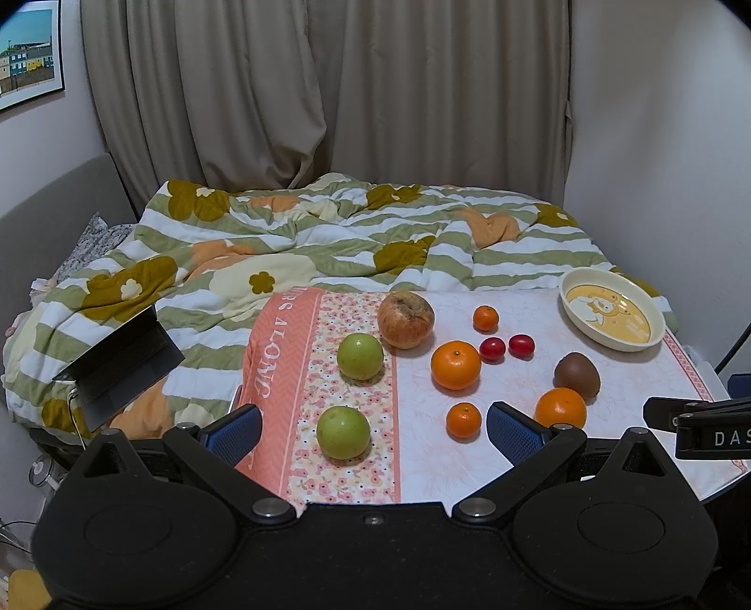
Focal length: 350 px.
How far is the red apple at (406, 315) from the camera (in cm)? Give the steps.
Real span ≈ 7.4 cm
Opposite edges: (406, 291), (406, 349)
Span in the image = 349 - 291 = 58 px
Depth = focal length * real span / span in the image = 350 * 7.4 / 58 = 44.7 cm
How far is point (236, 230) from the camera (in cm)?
103.3
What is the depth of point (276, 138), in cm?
124.5
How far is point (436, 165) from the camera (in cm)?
147.4
